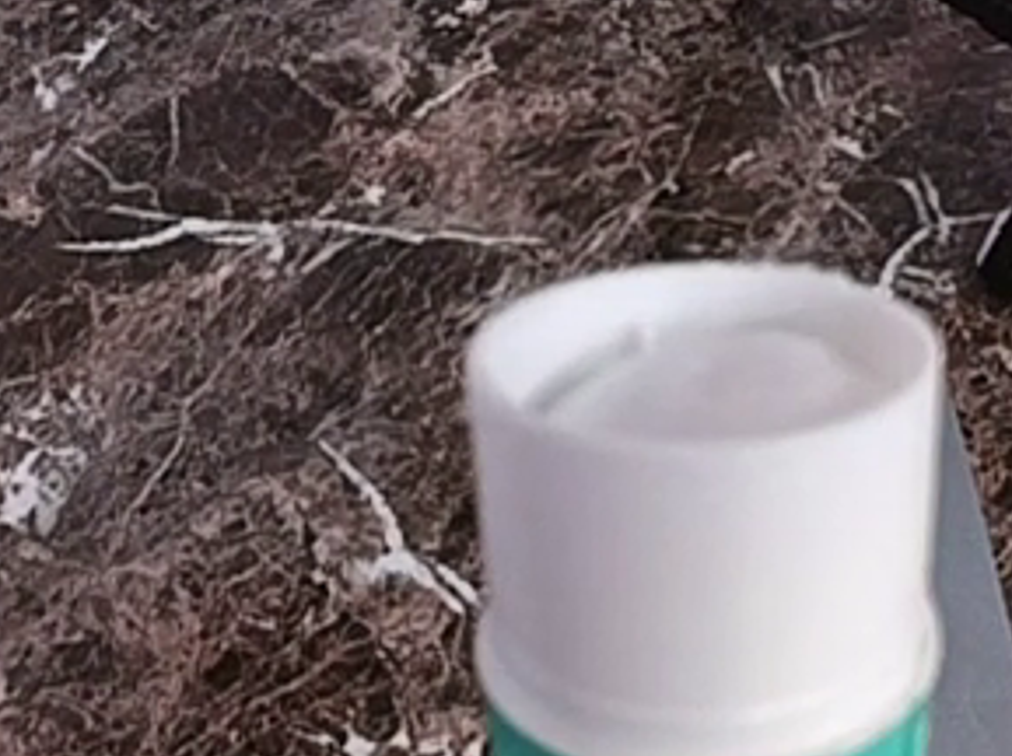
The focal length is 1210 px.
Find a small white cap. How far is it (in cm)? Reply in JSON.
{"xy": [705, 439], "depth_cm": 4.5}
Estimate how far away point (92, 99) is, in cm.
42.2
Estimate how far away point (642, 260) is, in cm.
41.7
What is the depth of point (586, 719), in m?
0.049
